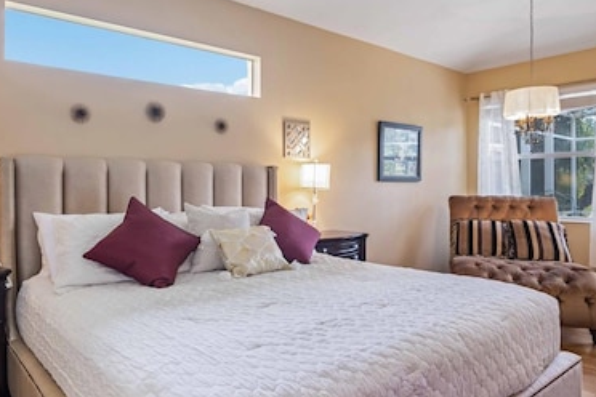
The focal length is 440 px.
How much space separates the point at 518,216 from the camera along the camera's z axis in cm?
518

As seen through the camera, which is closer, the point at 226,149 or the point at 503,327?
the point at 503,327

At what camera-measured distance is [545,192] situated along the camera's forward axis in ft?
19.8

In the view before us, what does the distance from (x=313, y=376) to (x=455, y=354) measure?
2.09 feet

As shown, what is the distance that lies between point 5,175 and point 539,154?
5979 mm

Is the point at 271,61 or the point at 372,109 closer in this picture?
the point at 271,61

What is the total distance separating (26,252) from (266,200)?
178cm

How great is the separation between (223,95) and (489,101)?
3.96m

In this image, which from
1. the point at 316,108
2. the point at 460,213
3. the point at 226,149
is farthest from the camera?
the point at 460,213

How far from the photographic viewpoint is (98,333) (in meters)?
1.52

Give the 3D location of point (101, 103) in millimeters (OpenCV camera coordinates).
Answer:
(-1379, -669, 2910)

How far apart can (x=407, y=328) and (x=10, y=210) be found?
2235 millimetres

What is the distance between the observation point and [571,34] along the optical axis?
5.20m

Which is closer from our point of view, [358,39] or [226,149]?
[226,149]

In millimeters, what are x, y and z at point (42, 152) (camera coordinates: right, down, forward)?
(-1659, -297, 2650)

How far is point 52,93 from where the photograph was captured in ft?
8.83

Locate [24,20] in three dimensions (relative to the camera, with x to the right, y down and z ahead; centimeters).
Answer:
(-180, -118, 266)

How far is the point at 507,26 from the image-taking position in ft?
16.5

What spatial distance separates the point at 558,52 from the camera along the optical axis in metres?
5.68

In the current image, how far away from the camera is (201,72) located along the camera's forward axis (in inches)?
140

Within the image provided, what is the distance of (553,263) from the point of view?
451cm

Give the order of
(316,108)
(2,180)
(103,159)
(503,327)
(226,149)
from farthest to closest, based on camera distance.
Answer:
(316,108) → (226,149) → (103,159) → (2,180) → (503,327)

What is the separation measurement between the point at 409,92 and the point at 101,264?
14.3 feet
